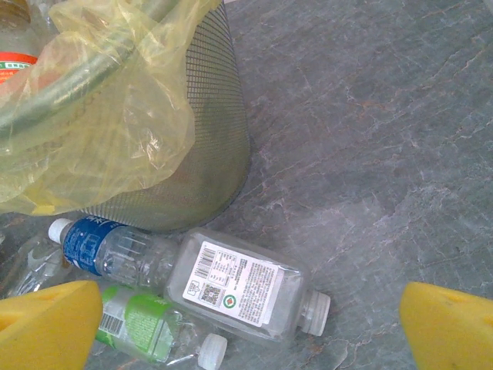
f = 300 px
Which direction in the camera image, right or left, would you advise sending the gripper so it ends up nearer the green-labelled bottle at (145, 327)? -> Left.
To spot the green-labelled bottle at (145, 327) near the beginning of an edge-to-edge sweep of the photo, should the sweep begin at the right or left edge? -> Left.
Which way does the blue-labelled bottle at (98, 245) travel if it's shoved inward, toward the photo's middle, left or right? -> Right.
Sliding the blue-labelled bottle at (98, 245) straight sideways out of the frame, which way is the shorter trip, left or right? -> Left.
